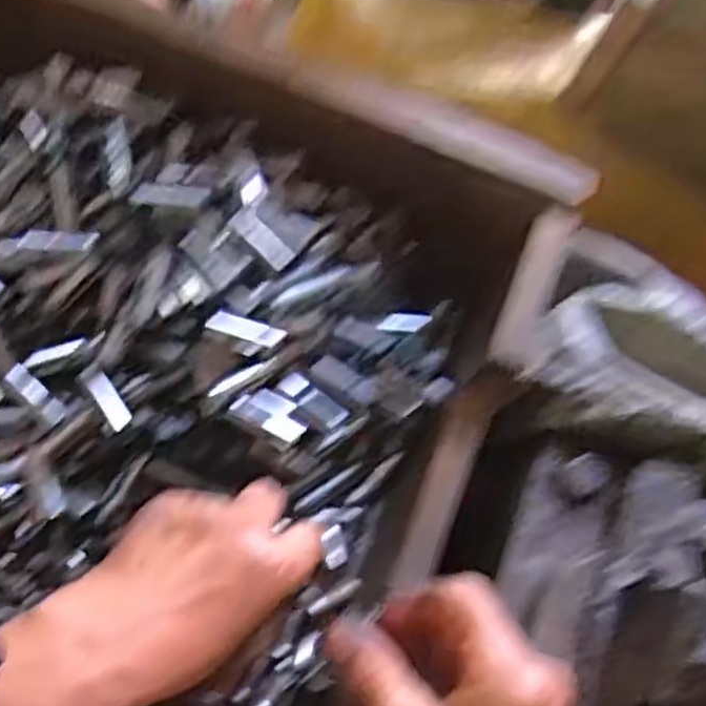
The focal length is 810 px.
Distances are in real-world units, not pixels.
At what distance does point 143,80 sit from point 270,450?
204 millimetres

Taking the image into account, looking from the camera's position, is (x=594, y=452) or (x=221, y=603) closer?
(x=221, y=603)

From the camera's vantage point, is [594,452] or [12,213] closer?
[12,213]

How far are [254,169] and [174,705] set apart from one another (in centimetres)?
28.0

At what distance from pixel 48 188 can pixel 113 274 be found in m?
0.06

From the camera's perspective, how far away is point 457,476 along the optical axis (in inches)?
16.41

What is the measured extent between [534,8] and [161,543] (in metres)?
0.48

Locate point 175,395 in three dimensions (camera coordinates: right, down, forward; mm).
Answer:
(-93, 22, 411)

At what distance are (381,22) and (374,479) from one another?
31.8cm

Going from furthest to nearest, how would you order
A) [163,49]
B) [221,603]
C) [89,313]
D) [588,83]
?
[588,83] → [163,49] → [89,313] → [221,603]

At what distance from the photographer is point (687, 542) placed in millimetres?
423

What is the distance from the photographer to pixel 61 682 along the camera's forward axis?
0.28 meters

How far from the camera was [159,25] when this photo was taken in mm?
432

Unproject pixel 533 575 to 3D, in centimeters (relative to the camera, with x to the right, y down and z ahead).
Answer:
(8.6, 11.5, 42.9)

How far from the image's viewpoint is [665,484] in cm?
44.2

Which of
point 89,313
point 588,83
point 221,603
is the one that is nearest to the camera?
point 221,603

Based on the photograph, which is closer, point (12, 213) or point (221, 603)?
point (221, 603)

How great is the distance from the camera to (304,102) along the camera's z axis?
0.45 m

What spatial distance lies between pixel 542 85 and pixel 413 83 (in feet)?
0.27

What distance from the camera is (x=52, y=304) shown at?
1.282ft

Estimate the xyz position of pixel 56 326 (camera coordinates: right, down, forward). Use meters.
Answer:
(-0.150, -0.014, 0.391)

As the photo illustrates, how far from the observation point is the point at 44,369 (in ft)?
1.27

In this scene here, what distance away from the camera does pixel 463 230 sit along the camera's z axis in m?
0.47
